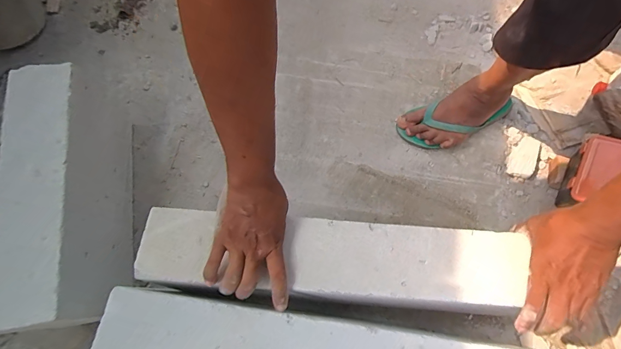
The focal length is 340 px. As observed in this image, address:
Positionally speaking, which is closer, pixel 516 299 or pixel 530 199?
pixel 516 299

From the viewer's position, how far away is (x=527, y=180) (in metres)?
0.69

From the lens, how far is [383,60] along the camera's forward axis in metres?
0.83

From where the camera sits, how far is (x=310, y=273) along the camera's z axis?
1.449ft

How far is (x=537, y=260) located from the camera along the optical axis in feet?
1.38

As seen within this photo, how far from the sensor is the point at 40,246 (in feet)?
1.61

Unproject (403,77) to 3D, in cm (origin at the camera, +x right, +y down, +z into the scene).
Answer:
(22.7, -23.4, 80.6)

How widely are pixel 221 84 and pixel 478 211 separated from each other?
58.6 cm

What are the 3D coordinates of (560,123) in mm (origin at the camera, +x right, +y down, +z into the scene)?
(567, -115, 731)

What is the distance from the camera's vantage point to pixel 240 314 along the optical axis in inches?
17.16

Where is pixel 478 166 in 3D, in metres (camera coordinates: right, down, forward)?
(0.367, -0.018, 0.713)

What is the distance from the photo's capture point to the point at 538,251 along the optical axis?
1.385ft

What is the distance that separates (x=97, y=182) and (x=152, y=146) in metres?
0.17

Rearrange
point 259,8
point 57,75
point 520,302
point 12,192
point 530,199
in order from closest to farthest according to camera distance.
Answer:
1. point 259,8
2. point 520,302
3. point 12,192
4. point 57,75
5. point 530,199

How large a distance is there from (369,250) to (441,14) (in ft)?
2.33

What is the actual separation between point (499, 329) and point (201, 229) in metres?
0.56

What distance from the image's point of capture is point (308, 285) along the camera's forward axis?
43.7 centimetres

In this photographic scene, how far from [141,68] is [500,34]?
794 mm

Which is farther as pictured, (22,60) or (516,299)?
(22,60)

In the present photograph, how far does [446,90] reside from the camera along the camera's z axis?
792mm

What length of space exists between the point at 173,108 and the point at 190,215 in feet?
1.32

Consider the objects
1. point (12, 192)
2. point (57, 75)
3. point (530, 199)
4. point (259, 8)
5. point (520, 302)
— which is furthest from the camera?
point (530, 199)

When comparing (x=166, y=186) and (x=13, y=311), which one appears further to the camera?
(x=166, y=186)
